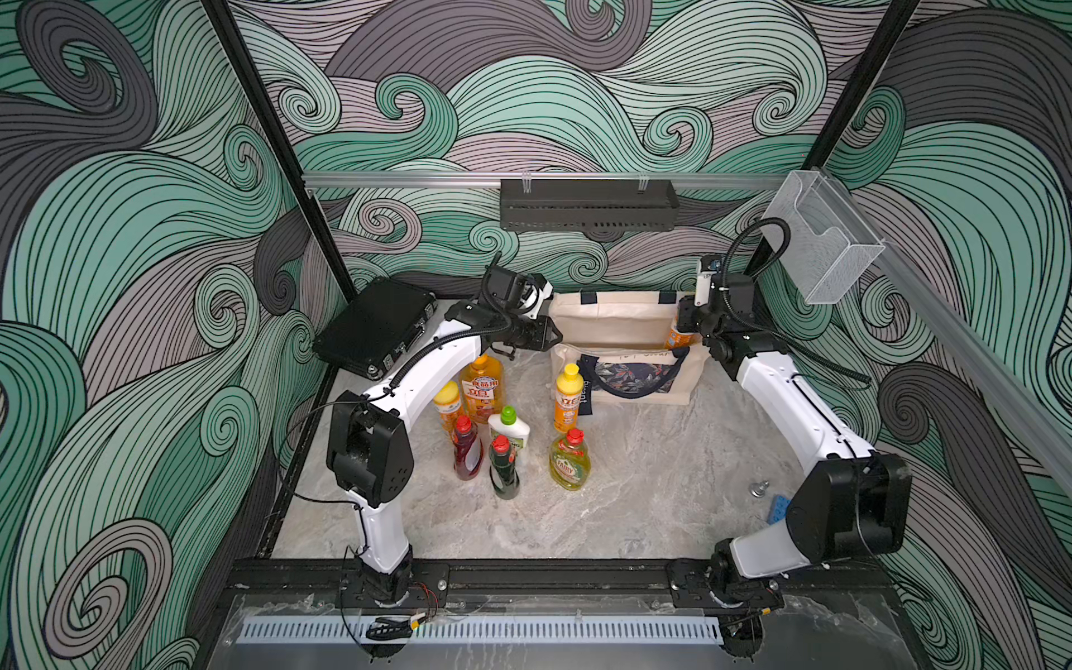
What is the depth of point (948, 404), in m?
0.658
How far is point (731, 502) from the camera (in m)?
0.852
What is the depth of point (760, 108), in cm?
86.3
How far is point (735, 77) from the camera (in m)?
0.828
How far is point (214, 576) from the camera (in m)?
0.728
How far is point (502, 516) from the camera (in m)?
0.832
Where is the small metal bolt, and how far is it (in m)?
(757, 489), 0.848 m
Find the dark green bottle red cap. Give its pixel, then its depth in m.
(506, 481), 0.775 m
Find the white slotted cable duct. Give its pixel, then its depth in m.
(361, 630), 0.708 m
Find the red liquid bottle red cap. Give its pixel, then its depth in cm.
(469, 451), 79.3 cm
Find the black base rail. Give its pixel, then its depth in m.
(436, 585), 0.746 m
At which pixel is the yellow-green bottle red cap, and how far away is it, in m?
(571, 463), 0.789 m
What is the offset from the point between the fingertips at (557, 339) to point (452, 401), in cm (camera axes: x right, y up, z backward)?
-21.0, -12.2, 5.2
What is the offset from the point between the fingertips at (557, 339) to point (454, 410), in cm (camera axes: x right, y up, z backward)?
-21.0, -14.3, 2.6
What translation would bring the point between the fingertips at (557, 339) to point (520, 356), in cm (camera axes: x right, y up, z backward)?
-8.3, -5.2, -25.6
